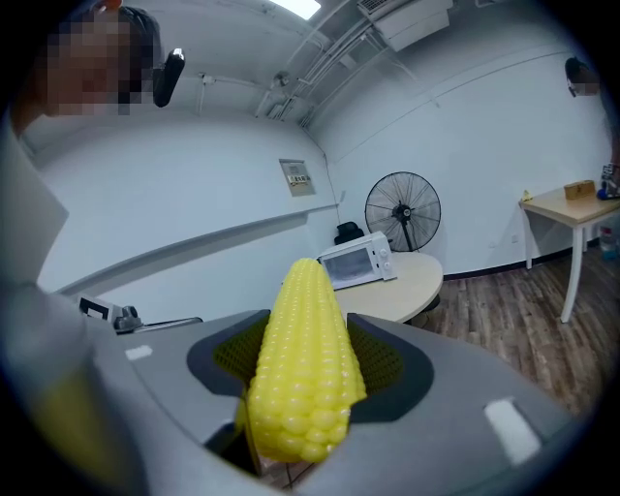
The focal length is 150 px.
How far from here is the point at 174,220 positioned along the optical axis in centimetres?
94.7

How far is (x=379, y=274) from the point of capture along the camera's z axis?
80.5 cm

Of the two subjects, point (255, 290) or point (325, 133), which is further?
point (325, 133)

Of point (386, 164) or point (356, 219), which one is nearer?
point (386, 164)

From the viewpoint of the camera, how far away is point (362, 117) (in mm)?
1585

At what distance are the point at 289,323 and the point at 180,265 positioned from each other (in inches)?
57.34

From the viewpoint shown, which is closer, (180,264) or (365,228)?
(180,264)

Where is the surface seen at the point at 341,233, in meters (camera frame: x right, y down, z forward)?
(0.439, -0.142, 2.048)

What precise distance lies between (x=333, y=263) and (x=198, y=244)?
3.946ft

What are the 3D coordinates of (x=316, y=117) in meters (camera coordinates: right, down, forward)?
(0.097, -2.147, 2.032)

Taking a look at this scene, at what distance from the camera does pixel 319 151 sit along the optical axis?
2237 millimetres

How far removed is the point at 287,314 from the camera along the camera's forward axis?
0.097 metres

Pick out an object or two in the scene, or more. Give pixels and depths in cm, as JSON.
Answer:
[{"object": "corn", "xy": [303, 369], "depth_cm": 6.4}, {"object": "white microwave", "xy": [356, 261], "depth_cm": 94.7}]

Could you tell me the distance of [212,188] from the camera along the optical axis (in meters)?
1.182

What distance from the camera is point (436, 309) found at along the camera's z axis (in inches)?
46.61

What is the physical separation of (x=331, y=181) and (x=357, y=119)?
101.3 centimetres

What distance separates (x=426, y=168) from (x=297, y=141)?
1814 mm

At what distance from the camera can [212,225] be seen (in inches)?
44.88
